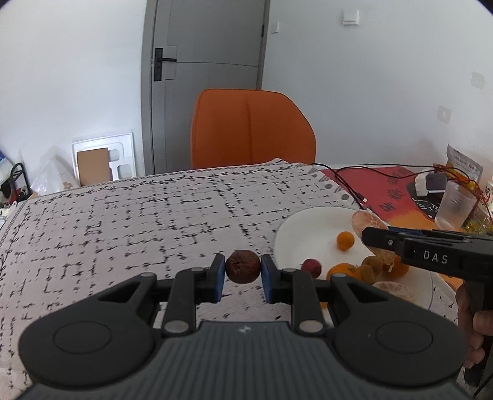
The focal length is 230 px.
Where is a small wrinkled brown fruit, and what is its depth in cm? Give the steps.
Location: (242, 266)
Edge pixels: (243, 249), (243, 284)
Apparent span = 284 - 249 = 35 px
Real span ≈ 2.1 cm
Depth = focal length * real span / apparent span = 230 * 2.1 / 35 = 13.8 cm
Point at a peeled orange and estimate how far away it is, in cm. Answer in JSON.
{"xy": [364, 220], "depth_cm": 21.9}
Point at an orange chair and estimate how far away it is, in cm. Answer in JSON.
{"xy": [251, 129], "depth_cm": 76.3}
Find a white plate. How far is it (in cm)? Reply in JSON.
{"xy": [308, 228], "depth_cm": 28.8}
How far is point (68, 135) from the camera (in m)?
1.180
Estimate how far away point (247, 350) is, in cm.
5.0
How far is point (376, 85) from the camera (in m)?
0.753
